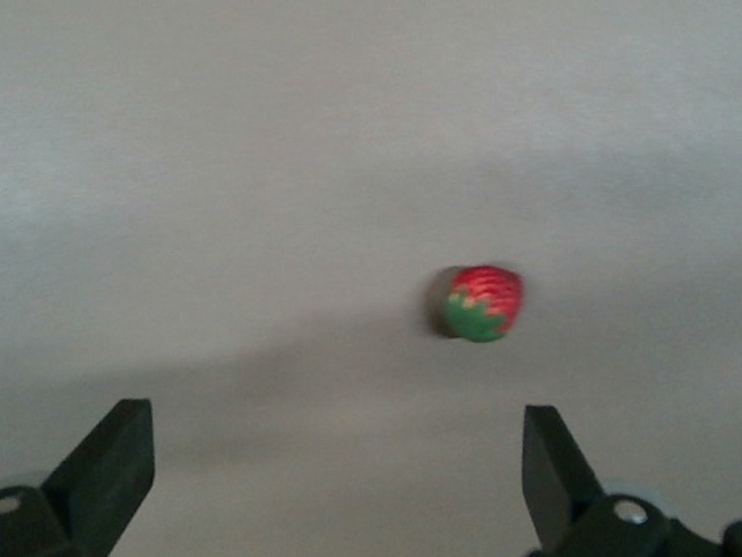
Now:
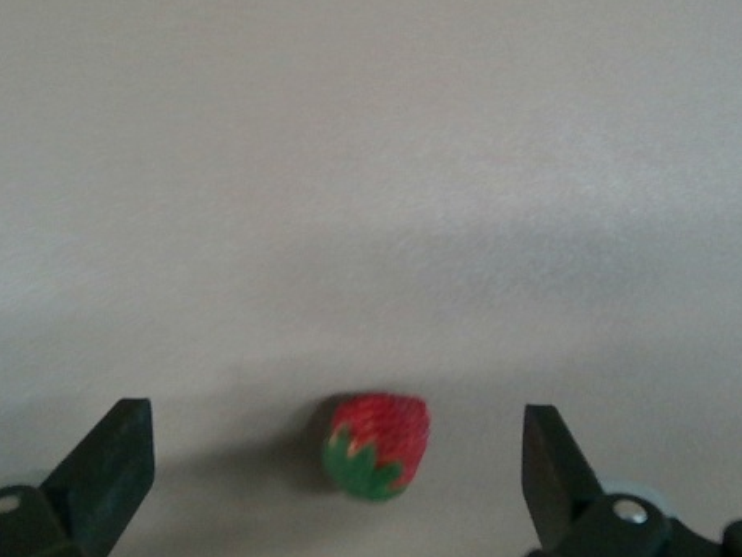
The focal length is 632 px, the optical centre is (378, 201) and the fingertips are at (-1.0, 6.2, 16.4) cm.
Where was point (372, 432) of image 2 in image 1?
[481, 293]
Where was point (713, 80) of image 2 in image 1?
out of view
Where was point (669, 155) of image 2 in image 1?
[733, 89]
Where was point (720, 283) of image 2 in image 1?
out of view
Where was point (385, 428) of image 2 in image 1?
[491, 290]
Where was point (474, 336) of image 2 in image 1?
[561, 230]
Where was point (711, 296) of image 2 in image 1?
out of view
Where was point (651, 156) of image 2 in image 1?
[718, 90]
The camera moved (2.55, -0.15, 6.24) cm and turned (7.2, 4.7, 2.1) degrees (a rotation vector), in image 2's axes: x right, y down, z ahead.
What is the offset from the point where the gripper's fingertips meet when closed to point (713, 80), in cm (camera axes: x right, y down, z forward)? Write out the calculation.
In image 1: out of view, so can't triangulate
Depth by eye ≈ 25.8 cm
Right of the camera = (x − centre x) × depth ÷ focal length = (713 − 378) × 25.8 ÷ 632 = 13.7 cm
Down from the camera = (y − centre y) × depth ÷ focal length = (80 − 201) × 25.8 ÷ 632 = -4.9 cm
From the fingertips = (right, down, depth) − fingertips = (13.7, -4.9, 25.8) − (-1.0, 6.2, 16.4) = (14.7, -11.1, 9.4) cm
Between the fingers? no
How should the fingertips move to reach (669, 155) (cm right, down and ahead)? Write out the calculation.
In image 1: (733, 89)
Lens distortion: small
With the camera's turn undone = (733, 89) rotated by (-7.2, -4.7, -2.1) degrees = (660, 161)
Disparity in x = 660 − 669 = -9 px, too small to triangulate
Depth by eye ≈ 24.9 cm
Right of the camera ≈ 11.6 cm
Down from the camera ≈ -1.9 cm
From the fingertips = (right, down, depth) − fingertips = (11.6, -1.9, 24.9) − (-1.0, 6.2, 16.4) = (12.6, -8.1, 8.5) cm
Between the fingers? no
